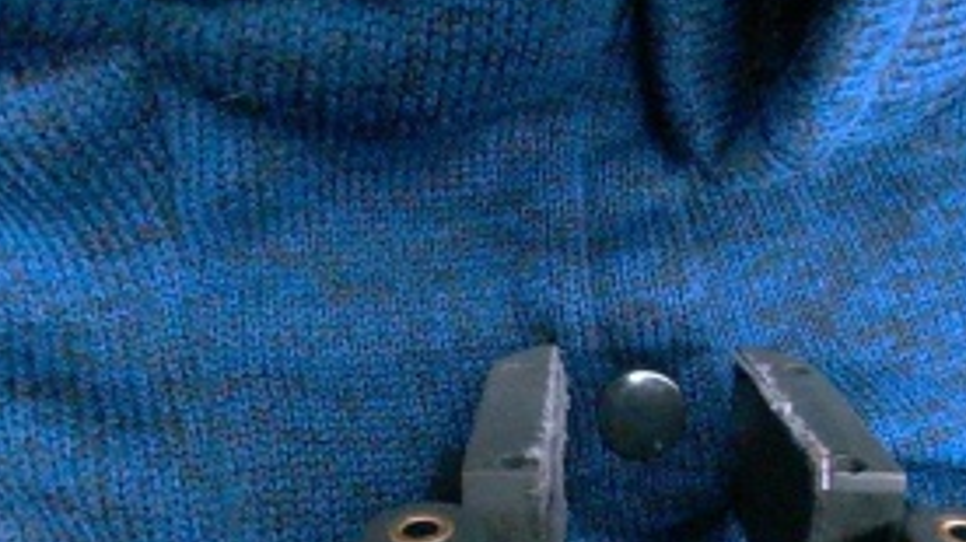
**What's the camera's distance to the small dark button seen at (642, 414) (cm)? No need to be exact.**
About 10cm

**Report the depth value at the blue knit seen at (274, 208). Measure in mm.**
About 109mm

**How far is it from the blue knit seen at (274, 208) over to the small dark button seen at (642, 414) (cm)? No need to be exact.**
About 6cm

